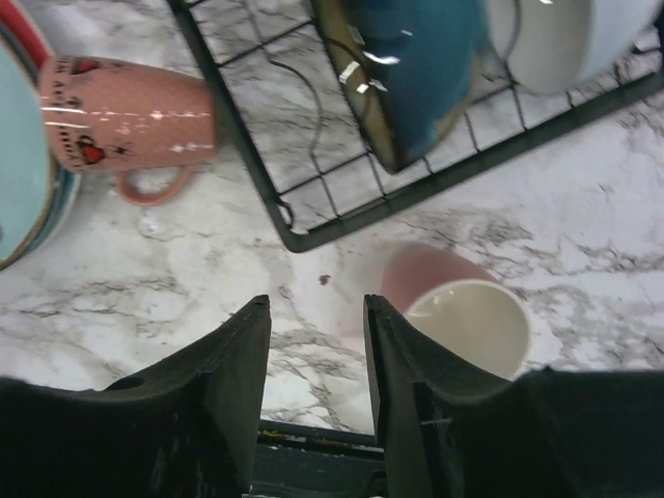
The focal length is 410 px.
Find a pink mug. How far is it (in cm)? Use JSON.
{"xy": [120, 118], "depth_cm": 22.6}
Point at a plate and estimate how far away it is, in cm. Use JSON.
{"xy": [28, 170], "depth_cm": 25.5}
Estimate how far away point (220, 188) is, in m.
0.30
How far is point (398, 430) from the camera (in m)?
0.09
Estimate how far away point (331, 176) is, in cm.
30.4
